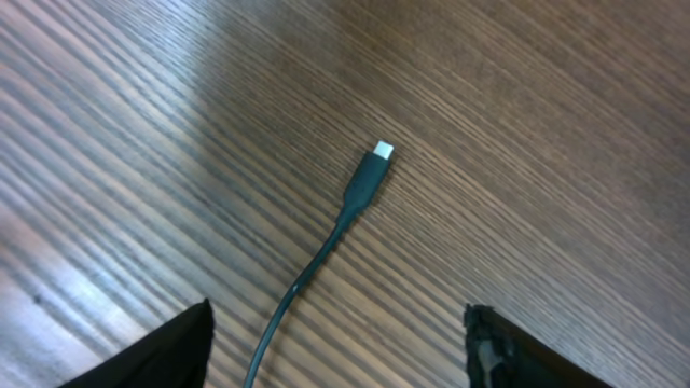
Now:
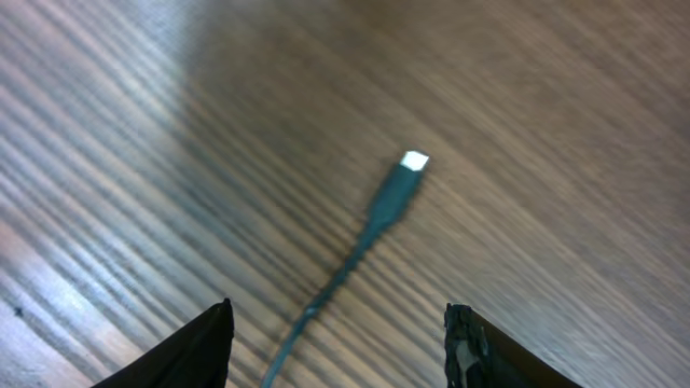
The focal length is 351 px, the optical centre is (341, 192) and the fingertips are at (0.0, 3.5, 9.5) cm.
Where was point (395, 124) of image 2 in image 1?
[366, 117]
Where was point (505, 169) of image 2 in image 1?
[467, 153]
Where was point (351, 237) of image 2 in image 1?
[330, 221]
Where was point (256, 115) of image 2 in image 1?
[242, 115]
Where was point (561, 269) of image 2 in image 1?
[525, 244]
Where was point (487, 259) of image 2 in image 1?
[457, 235]
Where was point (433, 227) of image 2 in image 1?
[406, 209]
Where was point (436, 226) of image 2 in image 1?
[408, 207]
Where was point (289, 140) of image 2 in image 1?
[271, 136]
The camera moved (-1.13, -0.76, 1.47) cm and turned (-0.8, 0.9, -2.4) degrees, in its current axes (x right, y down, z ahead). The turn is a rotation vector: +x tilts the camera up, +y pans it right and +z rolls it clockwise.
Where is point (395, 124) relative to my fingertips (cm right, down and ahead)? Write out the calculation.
Match in image 1: (366, 117)
Lens distortion: small
Without the rotation = (366, 117) rotated by (0.8, -0.9, 2.4) degrees = (364, 113)
Shift in x = 364 − 395 = -31 px
Pixels from centre = 364 − 341 = 23 px
Depth = (focal length × move right − pixels from centre × move ahead) / shift = (351 × (-1.13) − 23 × 1.47) / (-31) = (-396.63 − 33.81) / (-31) = -430.44 / (-31) = 13.9 cm
Right of the camera = (x − centre x) × depth / focal length = (395 − 341) × 13.9 / 351 = 2.1 cm
Down from the camera = (y − centre y) × depth / focal length = (124 − 192) × 13.9 / 351 = -2.7 cm
Offset = (right, down, depth) − fingertips = (2.1, -2.7, 13.9) − (0.0, 3.5, 9.5) = (2.1, -6.2, 4.4) cm
If I closed now, would that point be between the fingertips? no
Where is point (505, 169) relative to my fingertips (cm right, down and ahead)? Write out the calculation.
Match in image 1: (467, 153)
Lens distortion: small
Without the rotation = (467, 153) rotated by (0.8, -0.9, 2.4) degrees = (463, 153)
Shift in x = 463 − 505 = -42 px
Pixels from centre = 463 − 341 = 122 px
Depth = (focal length × move right − pixels from centre × move ahead) / shift = (351 × (-1.13) − 122 × 1.47) / (-42) = (-396.63 − 179.34) / (-42) = -575.97 / (-42) = 13.7 cm
Right of the camera = (x − centre x) × depth / focal length = (505 − 341) × 13.7 / 351 = 6.4 cm
Down from the camera = (y − centre y) × depth / focal length = (169 − 192) × 13.7 / 351 = -0.9 cm
Offset = (right, down, depth) − fingertips = (6.4, -0.9, 13.7) − (0.0, 3.5, 9.5) = (6.4, -4.4, 4.2) cm
If I closed now, would that point be between the fingertips? no
